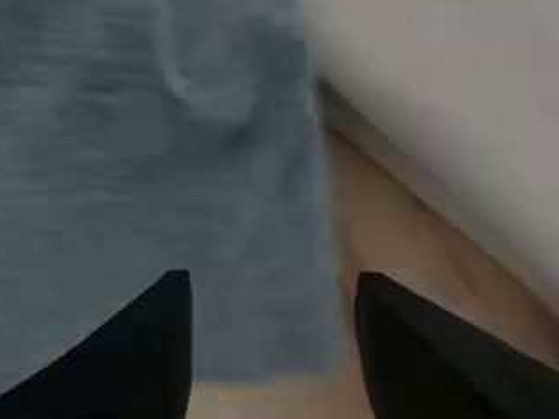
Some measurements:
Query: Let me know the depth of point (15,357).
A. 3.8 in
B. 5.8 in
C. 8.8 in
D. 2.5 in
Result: B
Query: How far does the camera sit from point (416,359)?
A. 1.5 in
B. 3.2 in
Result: B
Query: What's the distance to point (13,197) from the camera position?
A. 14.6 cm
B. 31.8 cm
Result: A
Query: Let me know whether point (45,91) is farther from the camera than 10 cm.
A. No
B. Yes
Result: B
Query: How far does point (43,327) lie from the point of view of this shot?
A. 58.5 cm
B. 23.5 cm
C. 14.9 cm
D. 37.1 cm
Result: C
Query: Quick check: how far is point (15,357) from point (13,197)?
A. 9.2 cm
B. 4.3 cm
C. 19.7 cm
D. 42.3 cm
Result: B
